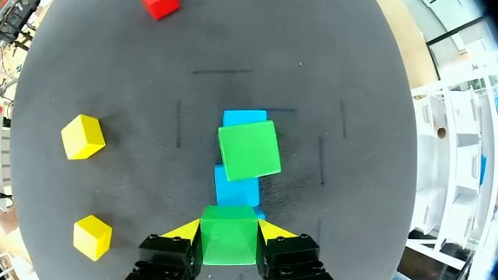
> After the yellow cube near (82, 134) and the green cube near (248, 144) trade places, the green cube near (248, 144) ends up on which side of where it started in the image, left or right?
left
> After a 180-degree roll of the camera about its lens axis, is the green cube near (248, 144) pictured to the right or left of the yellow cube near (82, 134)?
left
